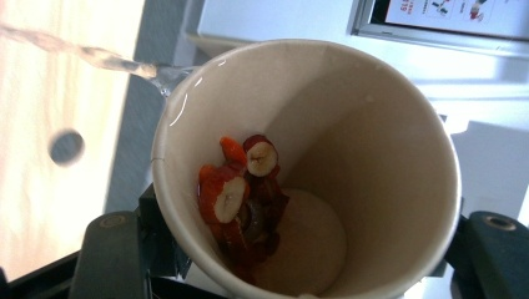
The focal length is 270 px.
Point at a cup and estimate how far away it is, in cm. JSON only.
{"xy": [349, 122], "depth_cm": 10.8}
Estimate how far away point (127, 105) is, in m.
1.25
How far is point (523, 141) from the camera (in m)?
1.26
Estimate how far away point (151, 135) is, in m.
1.46
